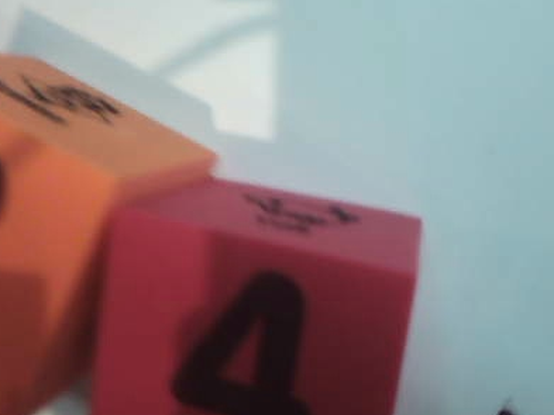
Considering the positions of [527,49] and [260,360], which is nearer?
[260,360]

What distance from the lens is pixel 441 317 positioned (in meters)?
0.146

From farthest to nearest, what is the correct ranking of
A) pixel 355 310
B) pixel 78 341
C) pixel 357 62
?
1. pixel 357 62
2. pixel 78 341
3. pixel 355 310

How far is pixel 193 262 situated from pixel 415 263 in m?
0.035

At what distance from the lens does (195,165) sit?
5.40 inches

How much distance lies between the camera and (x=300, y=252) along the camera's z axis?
0.100 metres

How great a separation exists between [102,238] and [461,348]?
0.278ft

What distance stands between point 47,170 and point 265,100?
0.187ft

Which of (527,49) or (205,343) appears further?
(527,49)

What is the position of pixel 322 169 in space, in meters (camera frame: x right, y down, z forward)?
(0.010, -0.009, 0.147)

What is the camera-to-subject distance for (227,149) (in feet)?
0.496

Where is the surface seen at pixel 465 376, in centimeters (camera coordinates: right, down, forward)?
(4.3, 3.9, 14.7)

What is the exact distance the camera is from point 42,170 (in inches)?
4.17

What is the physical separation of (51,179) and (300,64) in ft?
0.207

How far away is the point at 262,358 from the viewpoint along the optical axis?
10.4cm

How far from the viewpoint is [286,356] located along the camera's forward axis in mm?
103

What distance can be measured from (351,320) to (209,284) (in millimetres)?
23

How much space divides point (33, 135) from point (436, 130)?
0.269 feet

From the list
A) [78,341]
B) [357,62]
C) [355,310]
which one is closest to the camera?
[355,310]

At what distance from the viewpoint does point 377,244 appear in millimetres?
111

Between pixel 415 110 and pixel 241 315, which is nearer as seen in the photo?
pixel 241 315

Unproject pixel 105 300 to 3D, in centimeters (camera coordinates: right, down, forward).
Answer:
(-2.9, 1.5, 10.9)

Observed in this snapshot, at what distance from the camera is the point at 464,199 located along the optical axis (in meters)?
0.140
